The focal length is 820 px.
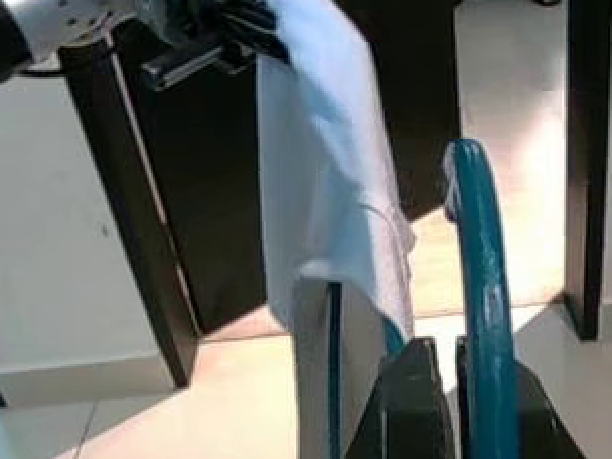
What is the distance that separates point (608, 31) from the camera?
111.9 cm

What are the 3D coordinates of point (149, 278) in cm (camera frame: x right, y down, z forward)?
(-25.6, 8.3, 137.1)

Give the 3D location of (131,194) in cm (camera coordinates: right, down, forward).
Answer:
(-27.0, -5.4, 130.6)

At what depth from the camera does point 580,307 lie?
133.0cm

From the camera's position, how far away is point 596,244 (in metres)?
1.253

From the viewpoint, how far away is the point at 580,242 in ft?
4.203

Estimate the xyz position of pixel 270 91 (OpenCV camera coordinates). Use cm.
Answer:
(-1.8, -7.0, 42.2)

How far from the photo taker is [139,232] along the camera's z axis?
1.335 meters

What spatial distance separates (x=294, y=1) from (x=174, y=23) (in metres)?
0.082

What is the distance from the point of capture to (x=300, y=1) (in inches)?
15.97

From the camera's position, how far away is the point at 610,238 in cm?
125.9

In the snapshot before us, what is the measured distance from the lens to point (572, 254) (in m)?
1.334

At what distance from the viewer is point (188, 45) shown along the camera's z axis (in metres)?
0.447
